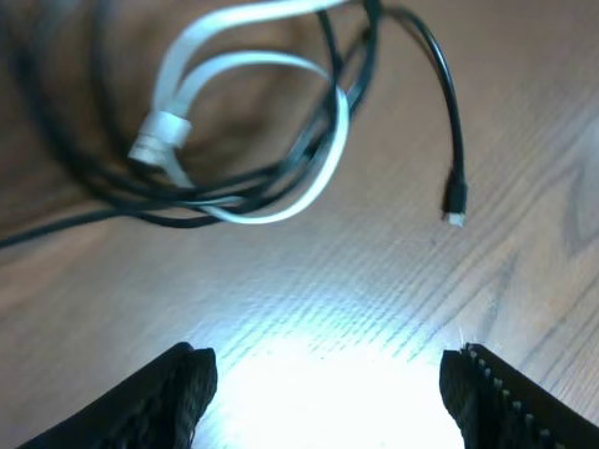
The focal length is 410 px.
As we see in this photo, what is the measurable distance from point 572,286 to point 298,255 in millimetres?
199

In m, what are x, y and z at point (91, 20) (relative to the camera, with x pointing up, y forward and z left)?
(0.091, 0.187, 0.092)

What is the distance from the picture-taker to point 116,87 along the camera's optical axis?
19.0 centimetres

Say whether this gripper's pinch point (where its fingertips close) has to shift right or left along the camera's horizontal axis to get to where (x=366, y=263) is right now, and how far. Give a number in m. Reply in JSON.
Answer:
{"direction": "right", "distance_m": 0.031}

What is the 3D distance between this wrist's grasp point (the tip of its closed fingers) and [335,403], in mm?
144

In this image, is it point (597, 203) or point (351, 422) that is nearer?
point (351, 422)

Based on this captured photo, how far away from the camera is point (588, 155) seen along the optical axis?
26.9 centimetres

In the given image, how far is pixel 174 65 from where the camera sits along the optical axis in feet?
0.645

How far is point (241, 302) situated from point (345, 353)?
6.5 centimetres

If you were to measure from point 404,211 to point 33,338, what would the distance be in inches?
7.55

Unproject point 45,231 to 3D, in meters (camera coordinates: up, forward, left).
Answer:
(-0.003, 0.184, 0.110)

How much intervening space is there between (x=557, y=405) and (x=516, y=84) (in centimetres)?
24.4

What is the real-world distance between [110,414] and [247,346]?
0.484 ft

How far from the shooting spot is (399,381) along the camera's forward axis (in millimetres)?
233

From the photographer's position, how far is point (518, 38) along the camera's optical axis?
0.250 m

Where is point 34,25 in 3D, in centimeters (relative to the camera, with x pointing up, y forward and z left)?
(8.5, 18.2, 11.3)

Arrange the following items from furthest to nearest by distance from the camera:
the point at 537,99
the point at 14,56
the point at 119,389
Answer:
the point at 537,99
the point at 14,56
the point at 119,389

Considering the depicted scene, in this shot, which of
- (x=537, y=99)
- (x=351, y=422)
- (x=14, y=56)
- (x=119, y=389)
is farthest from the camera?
(x=537, y=99)

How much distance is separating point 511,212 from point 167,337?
8.48 inches

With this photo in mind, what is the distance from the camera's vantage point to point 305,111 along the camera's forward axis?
0.214m

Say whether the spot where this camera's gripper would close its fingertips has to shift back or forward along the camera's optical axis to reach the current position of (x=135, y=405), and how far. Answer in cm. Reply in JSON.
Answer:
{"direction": "back", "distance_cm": 2.5}

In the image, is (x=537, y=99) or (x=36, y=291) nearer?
(x=36, y=291)

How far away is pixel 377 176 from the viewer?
8.90 inches

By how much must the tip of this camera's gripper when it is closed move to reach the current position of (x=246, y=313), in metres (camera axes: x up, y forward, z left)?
(-0.012, 0.114, 0.033)

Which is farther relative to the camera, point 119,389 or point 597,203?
point 597,203

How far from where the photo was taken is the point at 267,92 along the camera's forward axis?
209mm

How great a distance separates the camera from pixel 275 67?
209 mm
